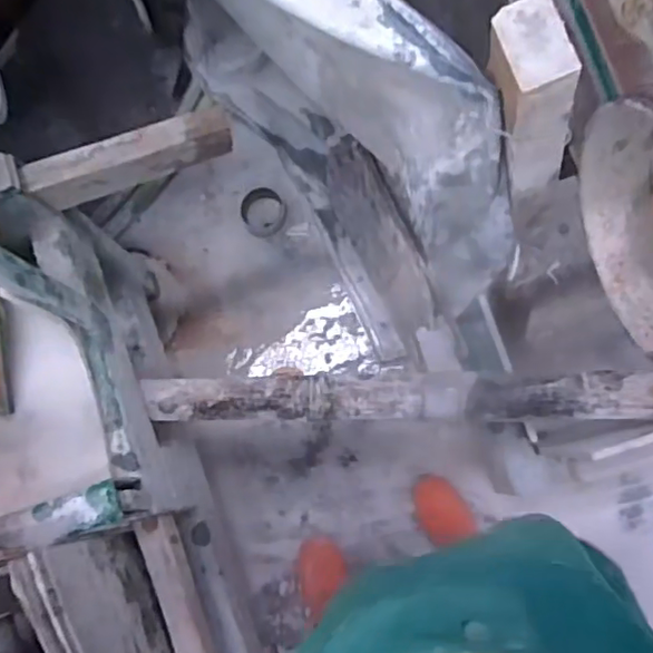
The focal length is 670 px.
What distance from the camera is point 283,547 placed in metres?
1.200

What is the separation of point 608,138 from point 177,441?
74.9 centimetres

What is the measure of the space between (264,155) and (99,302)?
53.0cm

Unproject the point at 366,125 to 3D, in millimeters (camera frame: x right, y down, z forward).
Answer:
(60, -285, 1018)

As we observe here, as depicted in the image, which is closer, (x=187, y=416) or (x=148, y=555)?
(x=148, y=555)

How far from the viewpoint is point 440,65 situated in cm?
64.4

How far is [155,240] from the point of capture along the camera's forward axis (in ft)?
4.404

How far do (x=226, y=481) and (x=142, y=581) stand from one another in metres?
0.375

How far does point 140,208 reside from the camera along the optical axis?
1.338 m

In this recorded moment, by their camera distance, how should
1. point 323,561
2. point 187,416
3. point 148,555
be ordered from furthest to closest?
point 323,561
point 187,416
point 148,555

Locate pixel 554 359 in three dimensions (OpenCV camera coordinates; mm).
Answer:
(400, 65, 1160)

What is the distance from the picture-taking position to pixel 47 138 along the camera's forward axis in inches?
54.64

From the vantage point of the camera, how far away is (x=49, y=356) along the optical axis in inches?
34.73

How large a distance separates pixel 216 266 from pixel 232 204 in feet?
0.414

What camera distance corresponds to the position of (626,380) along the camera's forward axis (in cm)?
83.0

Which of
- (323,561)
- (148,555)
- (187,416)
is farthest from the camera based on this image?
(323,561)

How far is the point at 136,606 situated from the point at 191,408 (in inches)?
11.24

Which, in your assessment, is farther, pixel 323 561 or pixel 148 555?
pixel 323 561

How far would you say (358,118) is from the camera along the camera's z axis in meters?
1.004

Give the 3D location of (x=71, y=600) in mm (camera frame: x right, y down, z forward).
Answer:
(-263, 287, 672)

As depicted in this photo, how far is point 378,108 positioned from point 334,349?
486mm

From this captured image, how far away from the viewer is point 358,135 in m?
1.059
